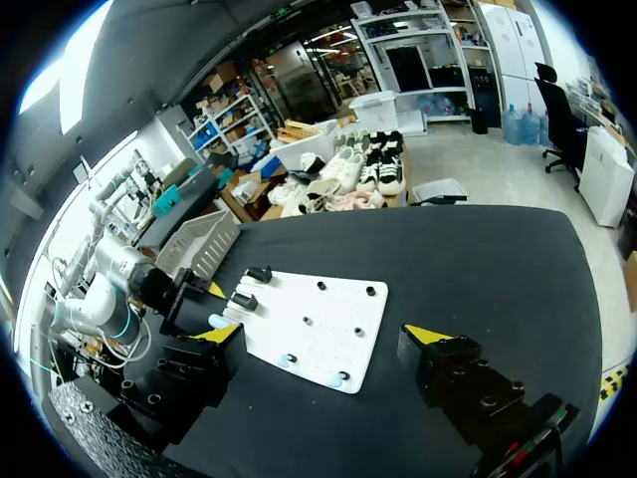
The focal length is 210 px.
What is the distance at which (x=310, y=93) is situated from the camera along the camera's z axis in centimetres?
350.3

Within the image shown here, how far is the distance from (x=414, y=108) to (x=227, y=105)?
9.995 feet

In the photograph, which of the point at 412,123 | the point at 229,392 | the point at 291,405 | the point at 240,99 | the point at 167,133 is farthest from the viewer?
the point at 167,133

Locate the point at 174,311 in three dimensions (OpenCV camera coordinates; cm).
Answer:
(-26.8, 11.1, 29.9)

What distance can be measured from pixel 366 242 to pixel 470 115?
2.844m

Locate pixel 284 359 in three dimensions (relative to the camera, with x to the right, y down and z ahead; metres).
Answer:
(-0.056, 0.158, 0.268)

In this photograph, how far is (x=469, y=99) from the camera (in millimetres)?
1647

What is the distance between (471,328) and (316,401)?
0.709ft

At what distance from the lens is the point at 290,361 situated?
0.264m

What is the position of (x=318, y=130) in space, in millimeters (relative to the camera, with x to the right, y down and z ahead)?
(-25, -741, 1159)

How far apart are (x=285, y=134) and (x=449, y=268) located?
1.374 meters

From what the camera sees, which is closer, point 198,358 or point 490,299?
point 198,358

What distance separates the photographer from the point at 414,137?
2226 mm

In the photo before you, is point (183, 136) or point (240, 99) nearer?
point (240, 99)

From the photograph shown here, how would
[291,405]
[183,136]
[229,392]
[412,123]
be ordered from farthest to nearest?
[183,136] → [412,123] → [229,392] → [291,405]

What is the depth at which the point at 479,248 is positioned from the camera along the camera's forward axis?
0.259 metres

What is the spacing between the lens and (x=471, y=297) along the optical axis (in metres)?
0.223

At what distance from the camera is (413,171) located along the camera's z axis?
1745mm

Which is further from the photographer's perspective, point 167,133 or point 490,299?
point 167,133

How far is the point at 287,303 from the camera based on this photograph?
335mm

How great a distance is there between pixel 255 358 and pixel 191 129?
217.41 inches

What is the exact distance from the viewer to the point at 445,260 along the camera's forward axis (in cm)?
27.5

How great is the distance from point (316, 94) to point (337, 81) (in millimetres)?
1656
